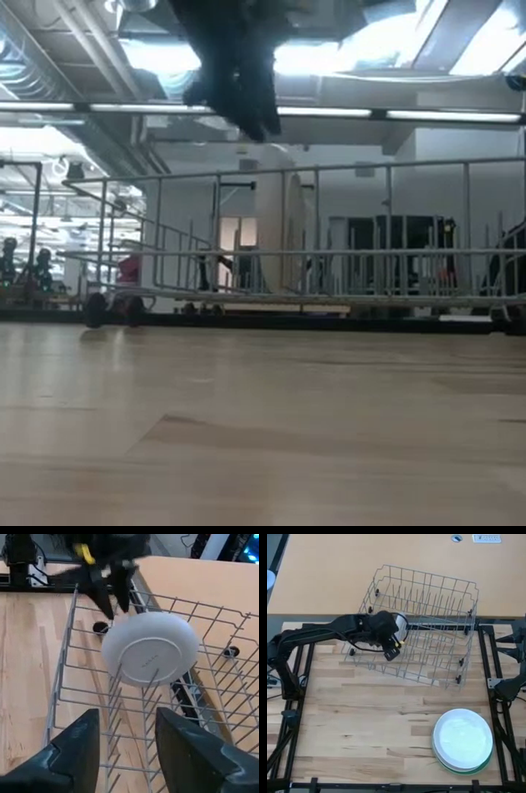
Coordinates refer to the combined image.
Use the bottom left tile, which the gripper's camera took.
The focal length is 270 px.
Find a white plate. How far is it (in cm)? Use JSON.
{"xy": [150, 649], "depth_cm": 51.2}
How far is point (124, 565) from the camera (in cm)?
44.3
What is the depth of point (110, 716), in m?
0.603
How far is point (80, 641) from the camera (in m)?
0.749
